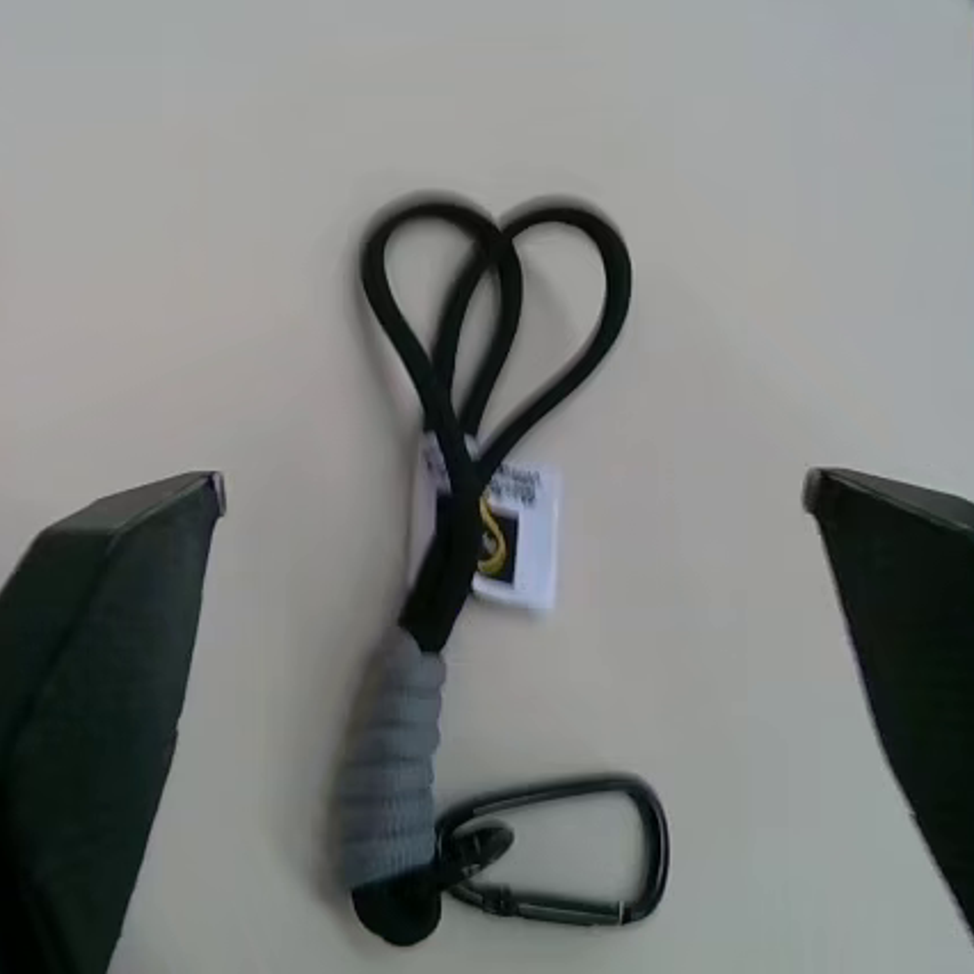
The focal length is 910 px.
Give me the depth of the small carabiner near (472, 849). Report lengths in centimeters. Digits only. 14.9
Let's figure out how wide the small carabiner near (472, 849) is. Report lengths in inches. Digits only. 0.9
